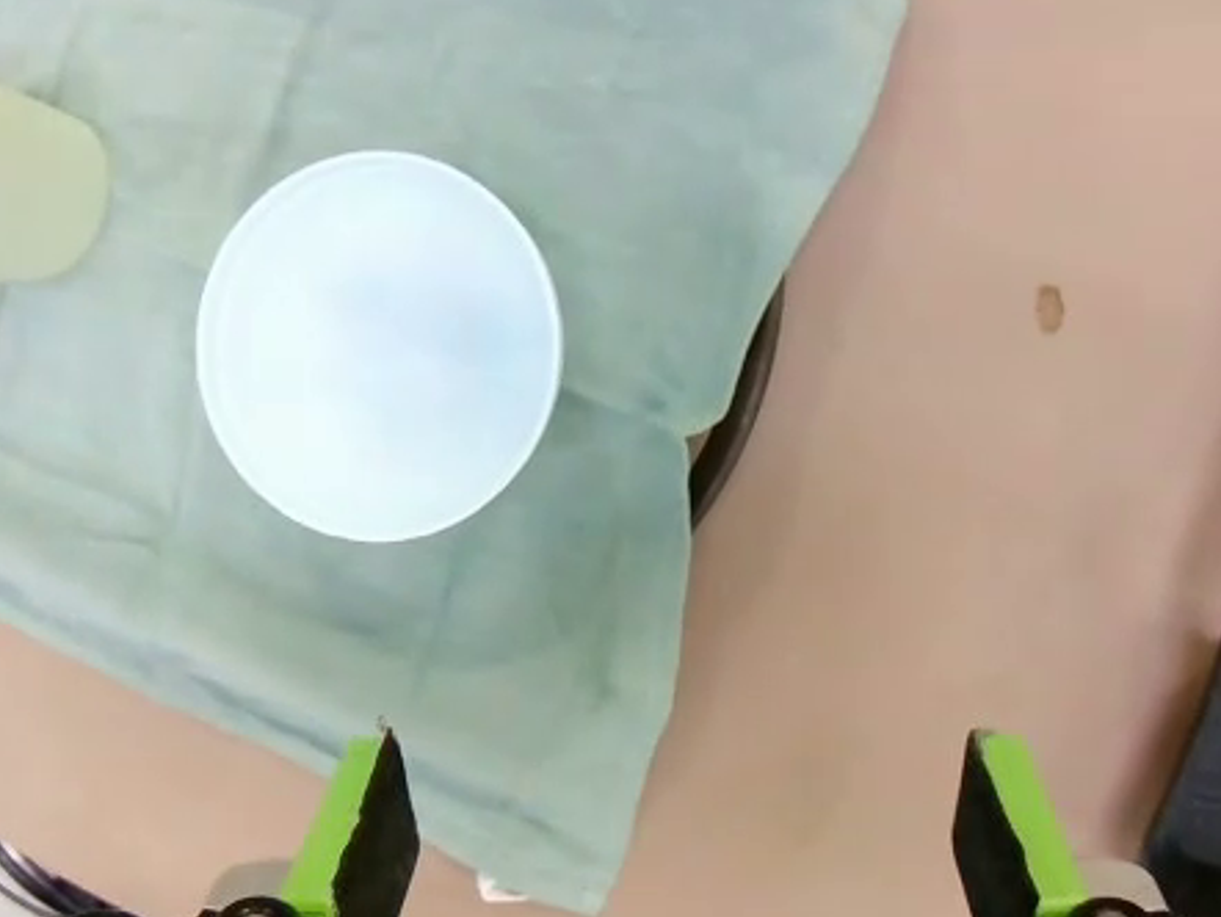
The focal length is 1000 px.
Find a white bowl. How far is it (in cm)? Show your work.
Location: (377, 316)
Endpoints: (379, 153), (379, 539)
Size in the image = 539 - 153 = 386 px
Real size: about 11.4 cm
Depth = focal length * real size / size in the image = 1000 * 11.4 / 386 = 29.5 cm
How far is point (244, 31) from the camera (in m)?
0.321
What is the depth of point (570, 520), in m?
0.324
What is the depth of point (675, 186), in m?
0.313
